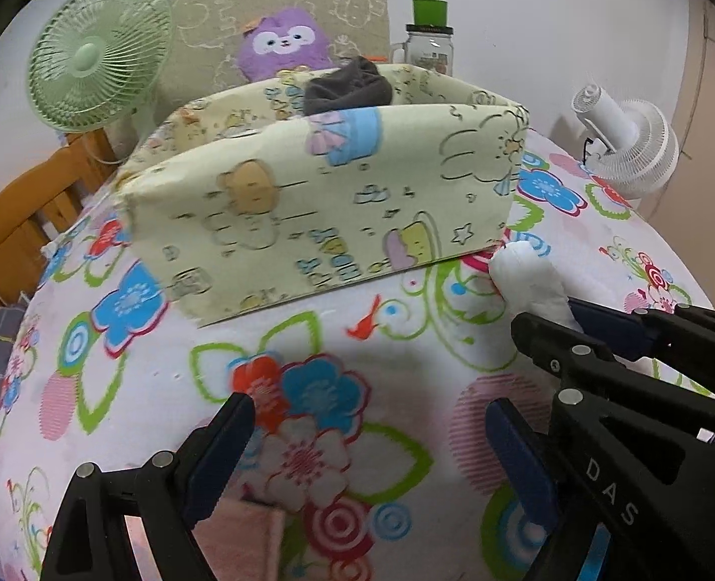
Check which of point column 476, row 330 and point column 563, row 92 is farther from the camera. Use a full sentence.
Measured from the camera, the farther of point column 476, row 330 and point column 563, row 92 is point column 563, row 92.

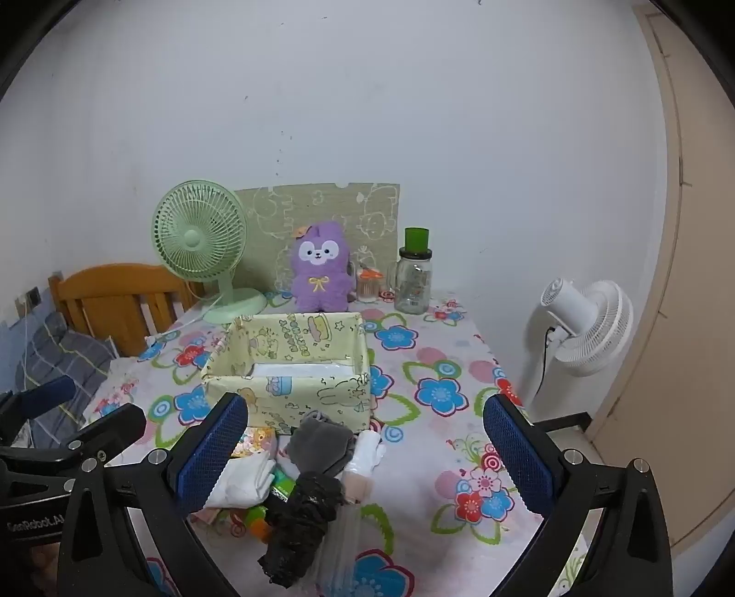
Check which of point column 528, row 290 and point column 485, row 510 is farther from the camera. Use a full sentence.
Measured from the camera, the farther of point column 528, row 290 and point column 485, row 510 is point column 528, row 290.

